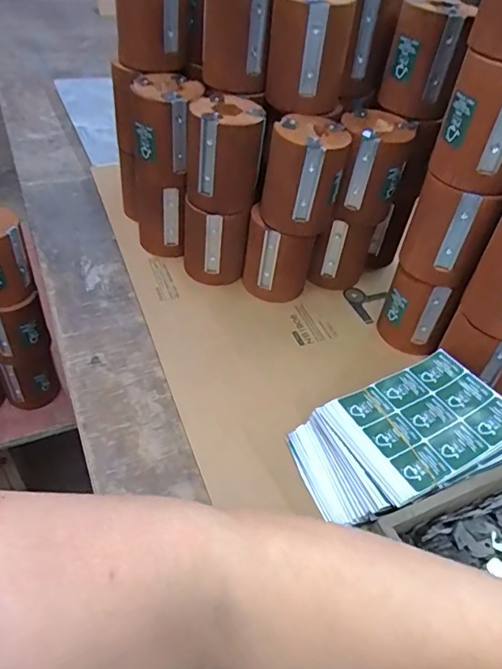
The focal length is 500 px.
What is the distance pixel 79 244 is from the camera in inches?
26.39

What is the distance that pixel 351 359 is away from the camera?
56.0 cm

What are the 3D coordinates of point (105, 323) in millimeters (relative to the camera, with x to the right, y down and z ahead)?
(-168, -13, 577)

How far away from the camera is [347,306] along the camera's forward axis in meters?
0.632

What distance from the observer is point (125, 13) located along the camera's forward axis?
54.0 centimetres

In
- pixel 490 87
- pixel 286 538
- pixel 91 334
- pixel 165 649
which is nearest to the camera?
pixel 165 649

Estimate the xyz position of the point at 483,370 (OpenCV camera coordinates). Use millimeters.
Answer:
(226, 35, 484)

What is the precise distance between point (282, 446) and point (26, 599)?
1.084ft

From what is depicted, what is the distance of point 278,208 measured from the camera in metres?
0.536

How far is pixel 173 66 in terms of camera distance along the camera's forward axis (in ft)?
1.899

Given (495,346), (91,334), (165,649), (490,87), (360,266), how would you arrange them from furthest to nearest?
(360,266) > (91,334) > (495,346) > (490,87) > (165,649)

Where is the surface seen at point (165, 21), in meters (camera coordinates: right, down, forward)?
(-0.096, -0.351, 0.558)

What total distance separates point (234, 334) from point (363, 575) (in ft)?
1.236

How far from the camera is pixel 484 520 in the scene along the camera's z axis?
40.3 cm

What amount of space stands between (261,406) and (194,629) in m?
0.322

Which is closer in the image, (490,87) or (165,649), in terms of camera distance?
(165,649)

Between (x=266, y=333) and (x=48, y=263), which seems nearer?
(x=266, y=333)

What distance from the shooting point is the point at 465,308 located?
488 millimetres

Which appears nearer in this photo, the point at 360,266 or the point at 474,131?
the point at 474,131

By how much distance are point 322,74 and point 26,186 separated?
1.650 ft

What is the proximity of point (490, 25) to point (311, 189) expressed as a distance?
19.8 cm

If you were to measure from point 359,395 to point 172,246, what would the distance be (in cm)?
32.4

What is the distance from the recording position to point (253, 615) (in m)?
0.203
